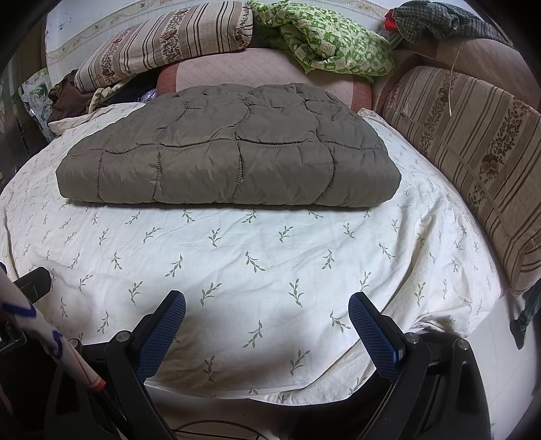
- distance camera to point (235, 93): 333 millimeters.
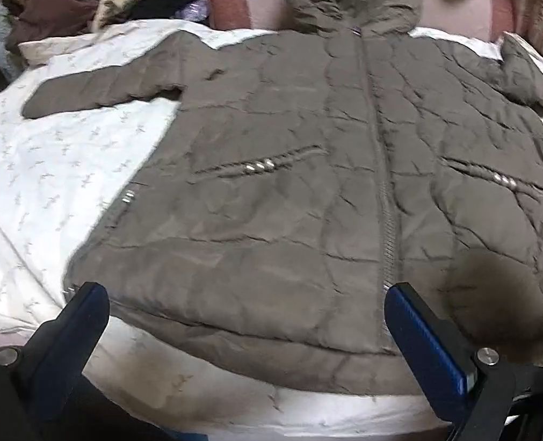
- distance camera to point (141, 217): 280 millimeters.
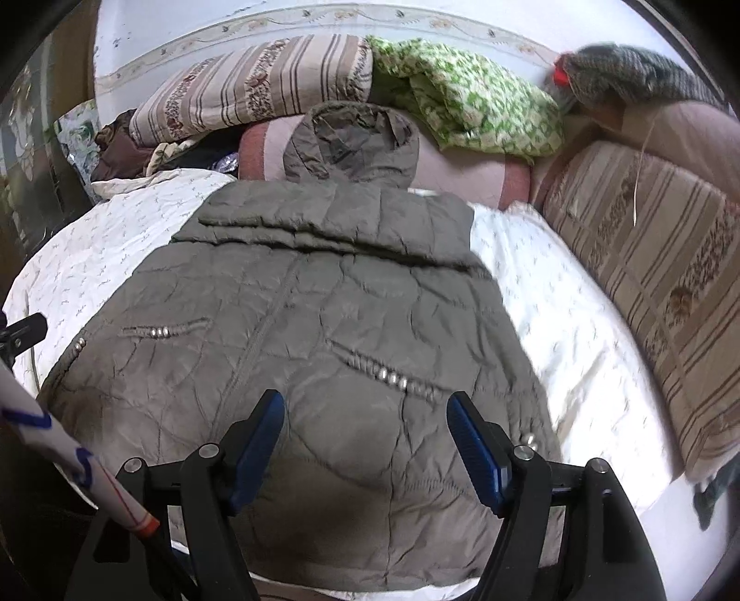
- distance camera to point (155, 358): 207 millimeters.
